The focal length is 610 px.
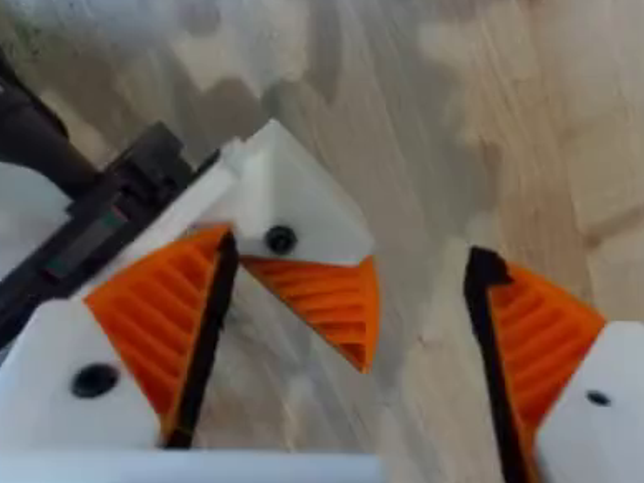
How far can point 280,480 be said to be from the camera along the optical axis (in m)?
0.10

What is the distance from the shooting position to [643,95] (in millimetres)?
348

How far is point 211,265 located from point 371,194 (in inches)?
8.50

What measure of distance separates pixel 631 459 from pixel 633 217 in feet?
1.02

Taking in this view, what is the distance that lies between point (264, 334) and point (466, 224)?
0.16 metres

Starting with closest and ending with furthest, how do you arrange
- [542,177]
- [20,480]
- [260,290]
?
[20,480]
[542,177]
[260,290]

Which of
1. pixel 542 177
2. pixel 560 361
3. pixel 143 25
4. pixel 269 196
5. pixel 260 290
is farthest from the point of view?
pixel 260 290

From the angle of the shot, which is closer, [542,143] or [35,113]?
[35,113]

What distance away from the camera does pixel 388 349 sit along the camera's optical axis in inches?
16.72

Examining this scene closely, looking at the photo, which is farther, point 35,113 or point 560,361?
point 35,113

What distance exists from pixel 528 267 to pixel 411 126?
0.12 meters

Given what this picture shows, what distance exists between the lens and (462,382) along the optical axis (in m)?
0.43

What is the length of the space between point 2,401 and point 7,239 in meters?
0.06

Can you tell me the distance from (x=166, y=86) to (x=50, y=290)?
0.19 m

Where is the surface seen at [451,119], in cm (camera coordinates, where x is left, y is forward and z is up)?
(-7.7, 35.7, 7.3)

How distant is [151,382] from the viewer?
0.13m

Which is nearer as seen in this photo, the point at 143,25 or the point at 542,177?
the point at 143,25

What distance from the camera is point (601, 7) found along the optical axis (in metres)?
0.33

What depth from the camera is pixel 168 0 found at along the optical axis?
33.3cm

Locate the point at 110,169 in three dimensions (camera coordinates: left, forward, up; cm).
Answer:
(6.7, 19.3, 2.3)

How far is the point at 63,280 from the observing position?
0.621 ft

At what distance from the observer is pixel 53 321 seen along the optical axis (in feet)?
0.49

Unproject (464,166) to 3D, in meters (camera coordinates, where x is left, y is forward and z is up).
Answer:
(-0.087, 0.368, 0.046)
